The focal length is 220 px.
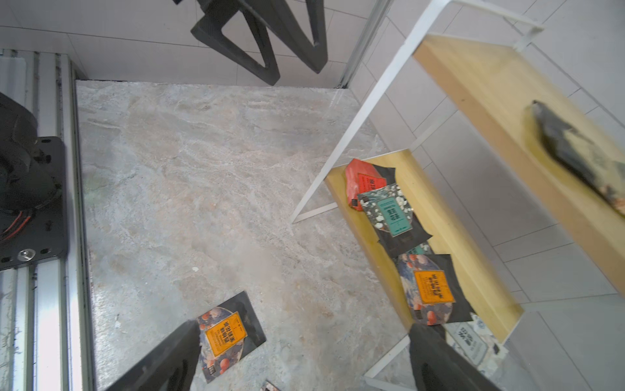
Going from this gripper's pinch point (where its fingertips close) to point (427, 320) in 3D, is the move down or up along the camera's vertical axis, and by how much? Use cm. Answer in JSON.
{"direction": "down", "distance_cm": 7.3}

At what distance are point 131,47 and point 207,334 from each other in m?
0.59

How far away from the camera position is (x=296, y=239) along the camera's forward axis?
1.441 ft

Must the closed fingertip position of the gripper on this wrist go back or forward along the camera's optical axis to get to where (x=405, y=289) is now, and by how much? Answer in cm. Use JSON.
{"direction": "forward", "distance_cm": 17.3}

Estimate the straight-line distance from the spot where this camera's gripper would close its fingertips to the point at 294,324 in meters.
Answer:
0.30

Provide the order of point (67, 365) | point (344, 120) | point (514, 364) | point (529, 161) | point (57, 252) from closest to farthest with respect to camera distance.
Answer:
point (529, 161) → point (67, 365) → point (57, 252) → point (514, 364) → point (344, 120)

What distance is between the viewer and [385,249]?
0.944 ft

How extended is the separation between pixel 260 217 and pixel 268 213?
1.8 centimetres

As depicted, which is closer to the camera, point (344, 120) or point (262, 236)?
point (262, 236)

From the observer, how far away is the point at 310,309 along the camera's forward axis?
1.265 ft

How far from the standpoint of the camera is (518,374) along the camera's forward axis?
46.1 cm

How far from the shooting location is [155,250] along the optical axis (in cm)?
35.0

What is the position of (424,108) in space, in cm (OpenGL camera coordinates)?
(32.8, 24.9, -58.9)

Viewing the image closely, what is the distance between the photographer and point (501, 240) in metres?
0.49

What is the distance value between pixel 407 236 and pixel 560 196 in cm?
18.1

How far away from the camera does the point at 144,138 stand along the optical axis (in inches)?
17.11

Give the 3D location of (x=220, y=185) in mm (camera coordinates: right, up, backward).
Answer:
(-165, 40, -441)

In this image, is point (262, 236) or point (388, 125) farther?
point (388, 125)

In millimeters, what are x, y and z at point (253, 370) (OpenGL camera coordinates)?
(-72, -221, -319)

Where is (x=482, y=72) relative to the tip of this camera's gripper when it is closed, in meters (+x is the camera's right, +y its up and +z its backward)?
(0.145, 0.153, -0.083)

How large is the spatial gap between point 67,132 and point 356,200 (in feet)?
1.68

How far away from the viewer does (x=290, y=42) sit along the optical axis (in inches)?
5.73

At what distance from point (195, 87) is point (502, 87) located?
23.28 inches

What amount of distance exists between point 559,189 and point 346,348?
34.9 centimetres

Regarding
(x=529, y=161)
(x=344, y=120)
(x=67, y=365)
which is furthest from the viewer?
(x=344, y=120)

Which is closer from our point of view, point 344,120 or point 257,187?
point 257,187

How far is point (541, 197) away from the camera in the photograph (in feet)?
0.43
